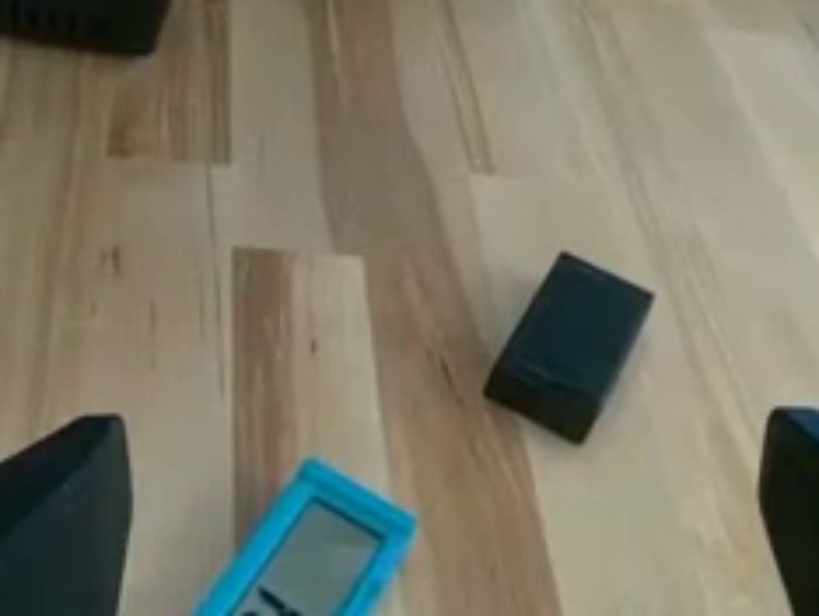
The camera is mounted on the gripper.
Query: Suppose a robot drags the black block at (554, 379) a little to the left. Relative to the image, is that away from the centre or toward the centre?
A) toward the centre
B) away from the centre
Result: A
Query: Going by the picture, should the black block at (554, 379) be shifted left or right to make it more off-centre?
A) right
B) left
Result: A
